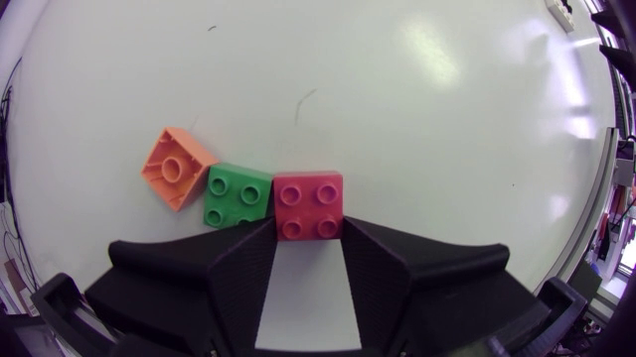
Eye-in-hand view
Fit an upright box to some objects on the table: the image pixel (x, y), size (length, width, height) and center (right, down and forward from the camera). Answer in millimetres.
- orange toy brick: [176, 168]; [37, 37, 24]; [-74, -5, 107] mm

